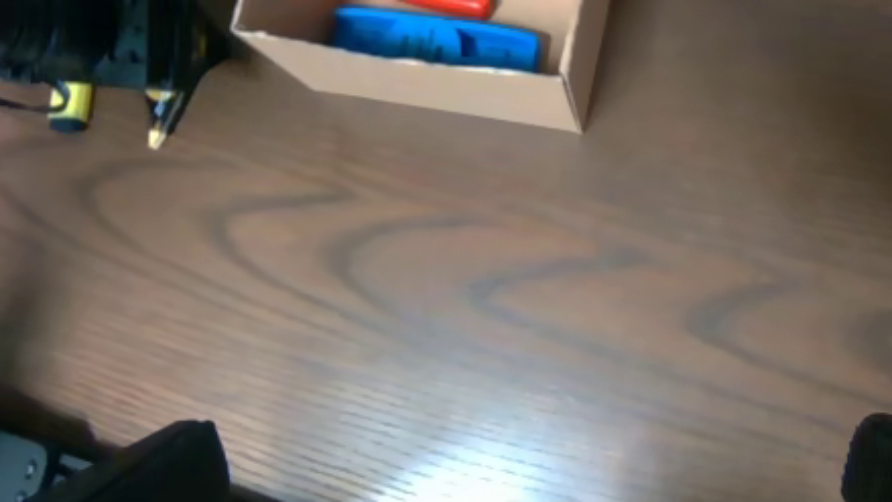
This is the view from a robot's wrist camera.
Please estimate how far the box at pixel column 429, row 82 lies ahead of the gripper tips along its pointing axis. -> 0.300 metres
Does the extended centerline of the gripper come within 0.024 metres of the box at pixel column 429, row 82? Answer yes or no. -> No
